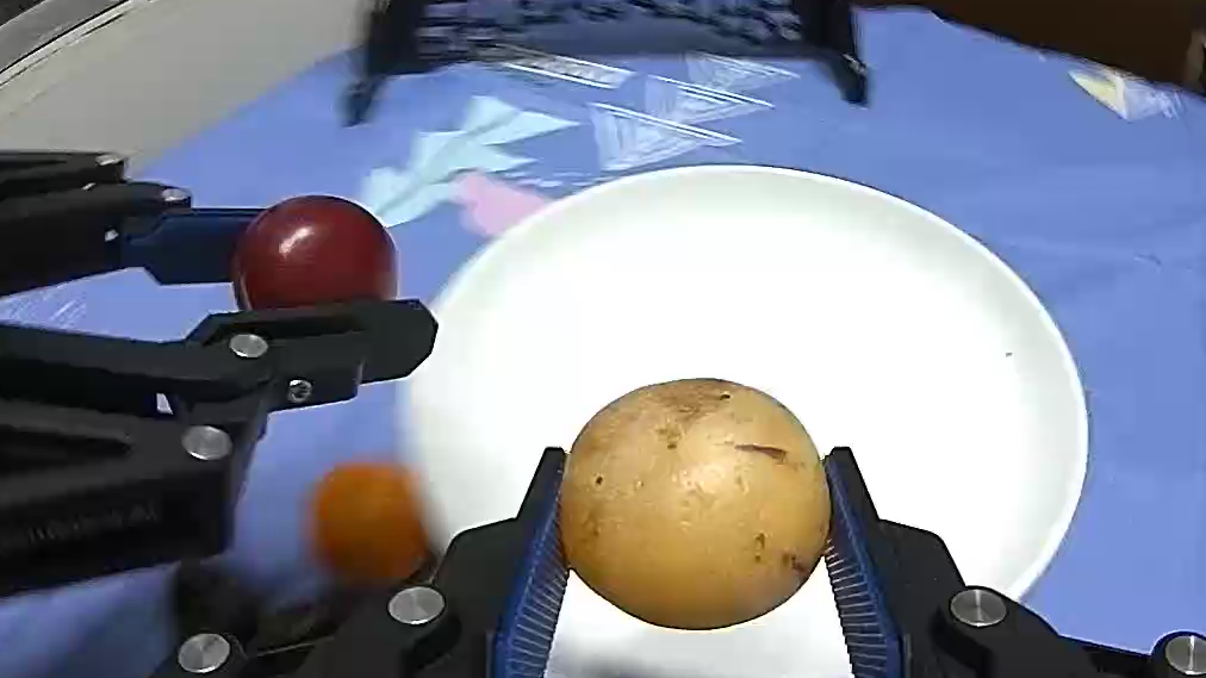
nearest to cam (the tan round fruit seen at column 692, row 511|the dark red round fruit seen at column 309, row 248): the tan round fruit
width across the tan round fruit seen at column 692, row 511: 1.6 inches
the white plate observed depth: 13.1 inches
